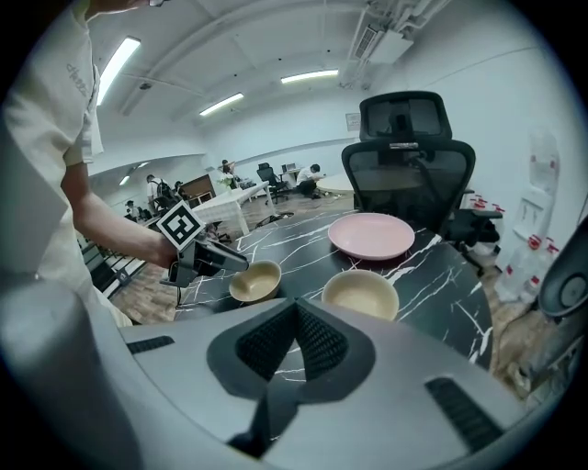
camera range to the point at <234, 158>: 411.2 cm.
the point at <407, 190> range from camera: 45.4 cm.
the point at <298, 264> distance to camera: 36.4 cm.
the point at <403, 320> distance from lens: 17.4 cm.
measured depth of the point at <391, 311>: 16.1 cm.
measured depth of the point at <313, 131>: 354.7 cm.
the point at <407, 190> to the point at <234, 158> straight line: 498.8 cm.
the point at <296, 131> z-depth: 358.3 cm.
